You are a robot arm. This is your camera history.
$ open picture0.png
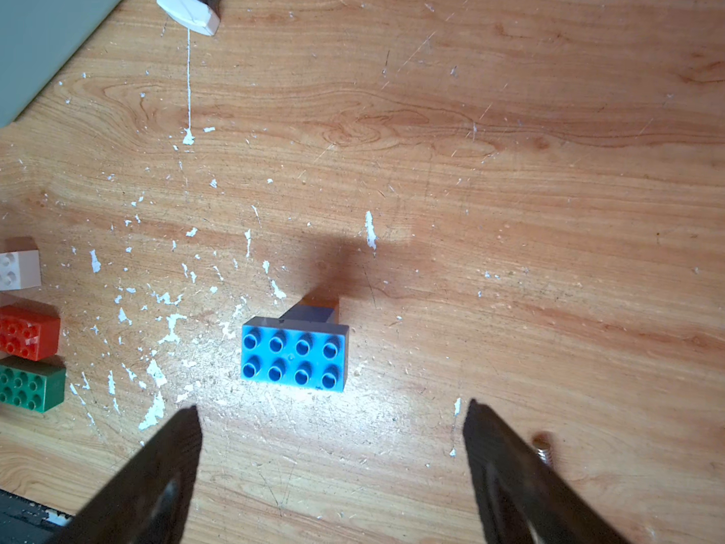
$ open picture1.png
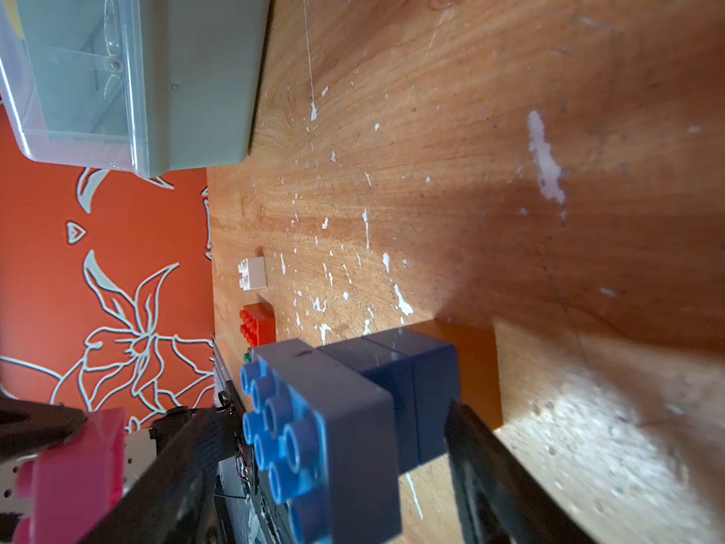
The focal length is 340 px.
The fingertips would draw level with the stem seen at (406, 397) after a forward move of 10 mm.
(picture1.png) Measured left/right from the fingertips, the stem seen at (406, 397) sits 22 mm to the right.
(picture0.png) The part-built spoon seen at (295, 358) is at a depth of 204 mm.
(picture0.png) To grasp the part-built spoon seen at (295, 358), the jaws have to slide left.
